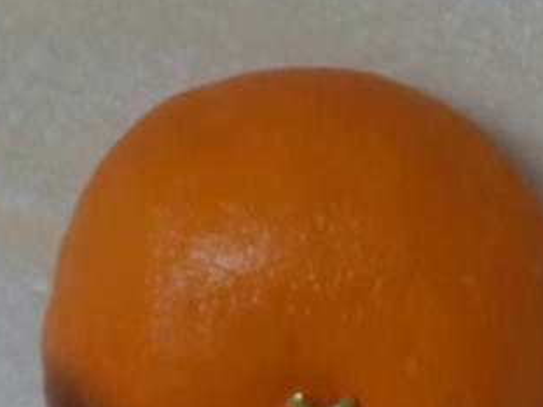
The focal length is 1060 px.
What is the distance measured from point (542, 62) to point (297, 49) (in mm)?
40

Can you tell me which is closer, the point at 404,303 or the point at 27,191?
the point at 404,303

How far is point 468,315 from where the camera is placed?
130 mm

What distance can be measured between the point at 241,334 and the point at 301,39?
0.207 feet

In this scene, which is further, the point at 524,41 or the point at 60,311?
the point at 524,41

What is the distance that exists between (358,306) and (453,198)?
19 millimetres

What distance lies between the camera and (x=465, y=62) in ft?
0.570

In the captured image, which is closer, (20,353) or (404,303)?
(404,303)

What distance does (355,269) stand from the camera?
12.6cm

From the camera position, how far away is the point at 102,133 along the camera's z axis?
17.7 cm

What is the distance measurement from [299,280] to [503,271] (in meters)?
0.027

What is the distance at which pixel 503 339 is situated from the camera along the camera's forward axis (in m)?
0.133

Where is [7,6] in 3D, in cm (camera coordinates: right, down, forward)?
(-4.3, -3.2, 17.1)

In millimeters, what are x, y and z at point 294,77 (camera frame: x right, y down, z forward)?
(3, -17, 142)

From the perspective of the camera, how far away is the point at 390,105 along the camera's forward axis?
0.138 meters

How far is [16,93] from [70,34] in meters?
0.014

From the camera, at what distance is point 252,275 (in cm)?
12.5

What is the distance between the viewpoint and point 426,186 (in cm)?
13.0

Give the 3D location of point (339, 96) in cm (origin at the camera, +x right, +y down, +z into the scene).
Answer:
(0.9, -1.4, 13.6)

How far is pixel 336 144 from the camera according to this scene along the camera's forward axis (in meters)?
0.130
